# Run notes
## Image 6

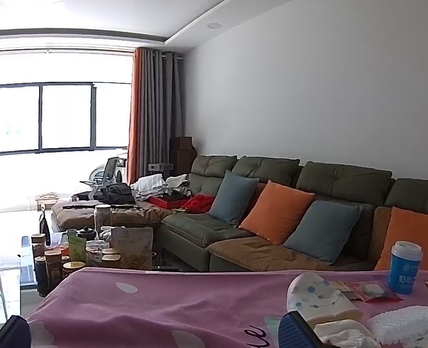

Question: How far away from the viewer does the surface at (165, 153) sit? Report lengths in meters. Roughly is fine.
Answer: 4.0 m.

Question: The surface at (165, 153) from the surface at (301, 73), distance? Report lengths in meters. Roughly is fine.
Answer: 2.1 m.

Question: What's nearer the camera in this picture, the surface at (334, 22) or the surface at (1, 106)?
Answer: The surface at (334, 22).

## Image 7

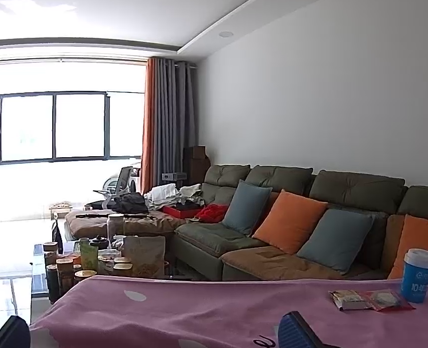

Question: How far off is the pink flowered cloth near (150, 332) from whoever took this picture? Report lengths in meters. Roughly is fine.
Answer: 0.3 m.

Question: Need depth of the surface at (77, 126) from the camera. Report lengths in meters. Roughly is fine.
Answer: 4.7 m.

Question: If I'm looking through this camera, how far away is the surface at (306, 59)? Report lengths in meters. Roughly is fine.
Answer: 2.4 m.

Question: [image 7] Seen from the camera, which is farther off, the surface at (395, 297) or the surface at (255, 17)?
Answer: The surface at (255, 17).

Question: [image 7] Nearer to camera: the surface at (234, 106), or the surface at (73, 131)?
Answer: The surface at (234, 106).

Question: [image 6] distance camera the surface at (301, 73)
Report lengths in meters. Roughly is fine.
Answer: 2.4 m.

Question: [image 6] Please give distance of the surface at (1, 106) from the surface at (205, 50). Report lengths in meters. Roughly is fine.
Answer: 3.2 m.

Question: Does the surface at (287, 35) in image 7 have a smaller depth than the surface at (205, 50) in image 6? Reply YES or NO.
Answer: YES.

